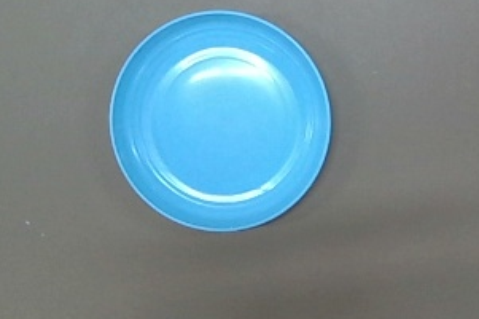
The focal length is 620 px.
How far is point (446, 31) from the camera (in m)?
0.57
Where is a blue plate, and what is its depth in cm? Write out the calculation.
Position in the image: (220, 118)
Opposite edges: (110, 121), (330, 121)
Span in pixels = 330 - 110 = 220 px
True span ≈ 19.6 cm
Depth = focal length * true span / span in pixels = 620 * 19.6 / 220 = 55.2 cm
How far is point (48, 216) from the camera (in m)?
0.58
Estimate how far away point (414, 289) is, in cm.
59.2
